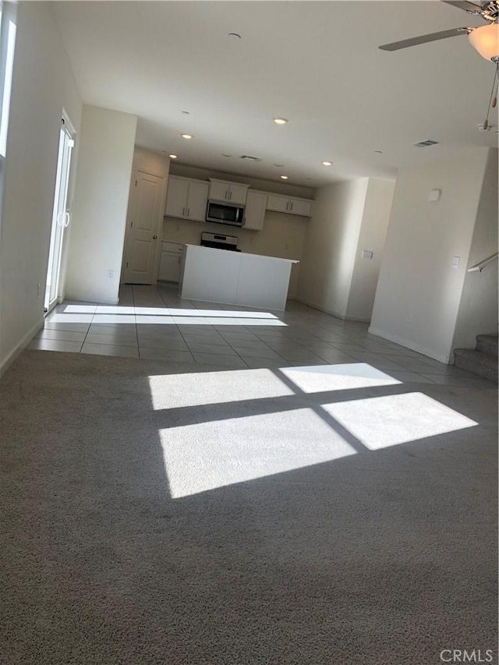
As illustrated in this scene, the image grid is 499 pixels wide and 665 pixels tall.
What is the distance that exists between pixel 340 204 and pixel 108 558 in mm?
9127

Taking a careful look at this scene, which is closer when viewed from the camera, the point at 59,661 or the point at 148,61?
the point at 59,661

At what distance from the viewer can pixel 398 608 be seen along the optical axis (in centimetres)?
165

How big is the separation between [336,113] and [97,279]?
3638 mm

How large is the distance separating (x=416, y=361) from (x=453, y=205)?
6.48 feet

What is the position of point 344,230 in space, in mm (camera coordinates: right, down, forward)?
(1754, -1891, 9680)

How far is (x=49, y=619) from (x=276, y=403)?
2413 millimetres

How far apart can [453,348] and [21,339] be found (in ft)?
15.4

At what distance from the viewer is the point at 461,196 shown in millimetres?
6211

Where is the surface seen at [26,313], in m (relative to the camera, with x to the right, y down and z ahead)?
(-1.75, -0.15, 4.09)

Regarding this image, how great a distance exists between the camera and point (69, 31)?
420 centimetres

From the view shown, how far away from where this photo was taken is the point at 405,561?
1935mm

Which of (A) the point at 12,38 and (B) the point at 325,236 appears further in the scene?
(B) the point at 325,236

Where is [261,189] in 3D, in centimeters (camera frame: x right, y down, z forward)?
(26, -310, 1131)

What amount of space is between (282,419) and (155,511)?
4.76 feet

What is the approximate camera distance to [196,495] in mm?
2191

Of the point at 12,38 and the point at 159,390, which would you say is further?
the point at 159,390

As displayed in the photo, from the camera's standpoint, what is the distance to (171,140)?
323 inches

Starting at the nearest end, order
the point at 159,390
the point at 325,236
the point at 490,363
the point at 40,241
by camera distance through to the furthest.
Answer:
1. the point at 159,390
2. the point at 40,241
3. the point at 490,363
4. the point at 325,236

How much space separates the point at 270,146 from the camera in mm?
7594

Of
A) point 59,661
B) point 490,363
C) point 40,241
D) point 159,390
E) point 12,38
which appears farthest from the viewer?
point 490,363

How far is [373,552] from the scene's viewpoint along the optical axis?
1961 mm

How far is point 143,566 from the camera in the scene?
5.43ft
